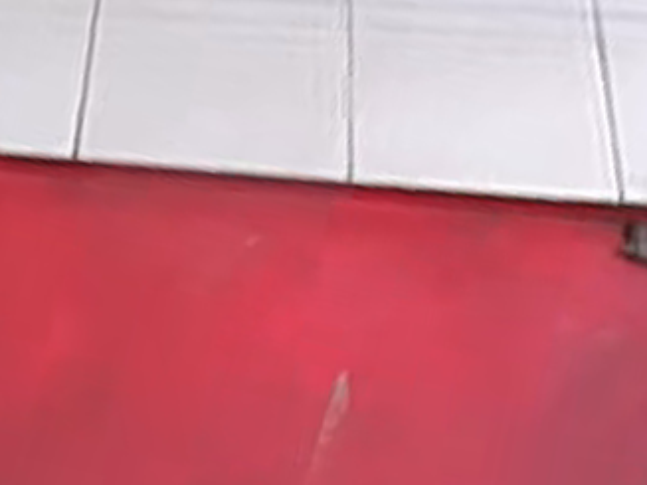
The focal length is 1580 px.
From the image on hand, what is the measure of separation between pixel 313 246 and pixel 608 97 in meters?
0.402

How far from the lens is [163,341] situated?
82.5cm

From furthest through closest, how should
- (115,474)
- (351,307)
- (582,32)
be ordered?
(582,32) > (351,307) > (115,474)

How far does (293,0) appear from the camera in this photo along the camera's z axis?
49.35 inches

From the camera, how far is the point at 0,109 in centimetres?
116.0

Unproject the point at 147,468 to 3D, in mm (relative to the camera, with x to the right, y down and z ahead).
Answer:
(-87, 111, 776)

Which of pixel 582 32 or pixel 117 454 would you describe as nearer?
pixel 117 454

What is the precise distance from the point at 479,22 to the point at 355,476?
1.831ft

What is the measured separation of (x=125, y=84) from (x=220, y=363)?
0.413m

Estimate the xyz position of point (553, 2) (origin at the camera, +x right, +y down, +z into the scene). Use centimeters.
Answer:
(18.4, -19.2, 126.6)

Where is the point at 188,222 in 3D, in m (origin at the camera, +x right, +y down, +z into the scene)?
(-0.076, -0.011, 0.889)

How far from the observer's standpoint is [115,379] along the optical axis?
810 millimetres

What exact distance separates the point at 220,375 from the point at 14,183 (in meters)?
0.175

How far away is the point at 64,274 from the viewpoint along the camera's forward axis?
2.783 ft

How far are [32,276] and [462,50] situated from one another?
49.3cm

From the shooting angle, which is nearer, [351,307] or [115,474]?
[115,474]

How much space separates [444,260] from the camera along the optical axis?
0.880m

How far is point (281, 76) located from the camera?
1.200 m

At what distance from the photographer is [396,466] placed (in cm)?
79.3

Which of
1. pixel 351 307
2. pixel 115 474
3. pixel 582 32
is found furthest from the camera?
pixel 582 32

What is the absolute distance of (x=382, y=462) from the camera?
794 millimetres

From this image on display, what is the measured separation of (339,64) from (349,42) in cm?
2.7
